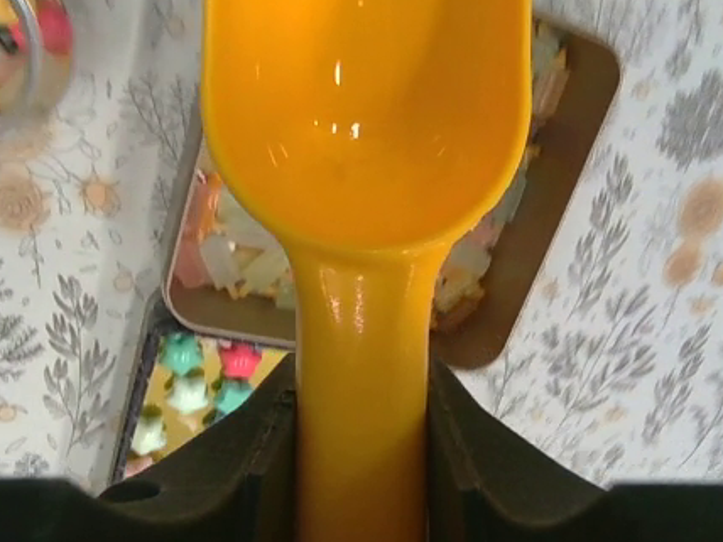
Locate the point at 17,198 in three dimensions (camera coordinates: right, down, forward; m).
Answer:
(-0.165, -0.035, 0.320)

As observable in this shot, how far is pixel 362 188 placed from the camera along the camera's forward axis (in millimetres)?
110

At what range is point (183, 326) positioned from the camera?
0.325 metres

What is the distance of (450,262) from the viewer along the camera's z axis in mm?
386

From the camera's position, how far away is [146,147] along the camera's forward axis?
326 mm

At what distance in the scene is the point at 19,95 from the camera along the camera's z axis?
238mm

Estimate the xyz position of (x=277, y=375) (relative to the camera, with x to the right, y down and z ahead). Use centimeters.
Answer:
(-1.6, 2.0, 12.8)

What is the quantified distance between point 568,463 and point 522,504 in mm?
461

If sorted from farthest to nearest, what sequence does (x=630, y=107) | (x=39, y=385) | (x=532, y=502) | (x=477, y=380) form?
(x=477, y=380) > (x=630, y=107) > (x=39, y=385) > (x=532, y=502)

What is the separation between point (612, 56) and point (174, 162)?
21.9cm

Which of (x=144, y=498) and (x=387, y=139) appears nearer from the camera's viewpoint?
(x=144, y=498)

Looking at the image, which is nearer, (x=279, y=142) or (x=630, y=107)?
(x=279, y=142)

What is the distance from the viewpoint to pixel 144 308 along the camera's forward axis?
0.358 meters

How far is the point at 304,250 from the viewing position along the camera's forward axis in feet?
0.342

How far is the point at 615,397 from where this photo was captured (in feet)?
1.571

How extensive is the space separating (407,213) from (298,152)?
0.069ft

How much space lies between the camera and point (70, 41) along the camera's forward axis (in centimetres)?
25.3

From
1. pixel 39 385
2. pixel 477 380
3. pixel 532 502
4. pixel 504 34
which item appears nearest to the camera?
pixel 532 502

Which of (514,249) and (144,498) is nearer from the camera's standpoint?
(144,498)

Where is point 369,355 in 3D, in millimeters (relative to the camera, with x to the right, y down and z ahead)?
(1, 13, 105)

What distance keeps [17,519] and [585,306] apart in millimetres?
439

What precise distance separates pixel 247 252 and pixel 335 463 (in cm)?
25.3

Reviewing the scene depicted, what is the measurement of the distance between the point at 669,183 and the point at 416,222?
367 millimetres
